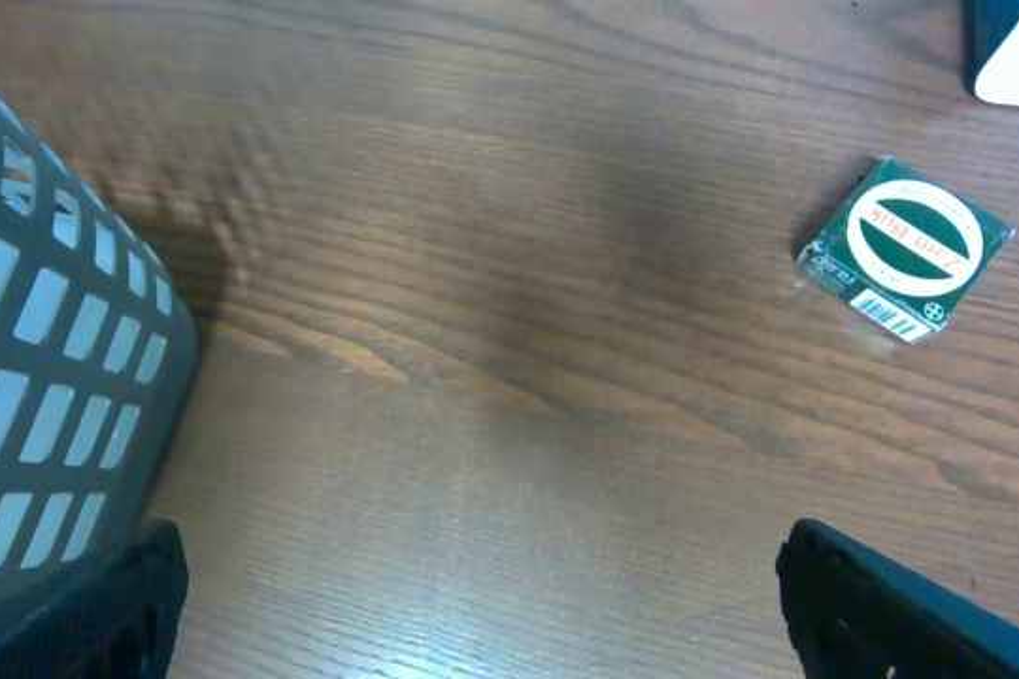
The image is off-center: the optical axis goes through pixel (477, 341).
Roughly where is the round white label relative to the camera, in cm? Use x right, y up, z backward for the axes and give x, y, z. 19.6, 7.0, -28.0
